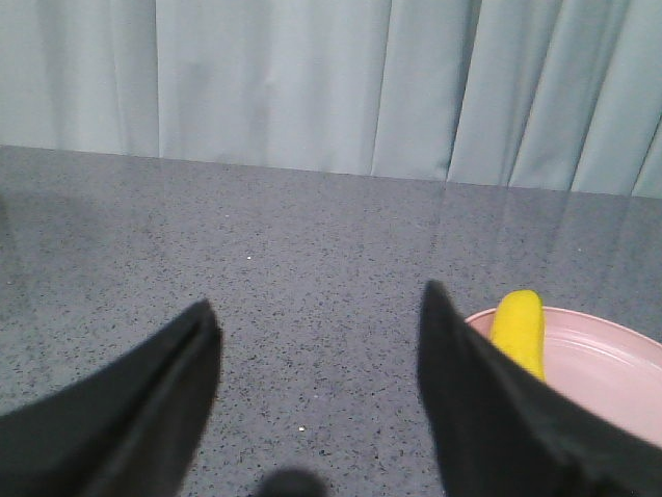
How far does the banana located at <520, 330> lie from the point of view of this shot?
The camera is 36.6 cm from the banana located at <520, 330>.
Please tell me whether the point at <171, 376> or the point at <85, 294> is farther from the camera.
The point at <85, 294> is the farther one.
Depth reading at the point at <558, 201>?
The point at <558, 201> sits about 73.7 cm away.
At what distance from the camera does the point at <380, 55> appear?
68.5 cm from the camera.
How far are the point at <374, 131> and the point at <171, 376> from each other?
That's roughly 68.5 cm.
Could you check if the point at <374, 131> is closer to the camera than 50 cm?
nope
distance from camera to the point at <6, 298>?
The depth is 43.2 cm.
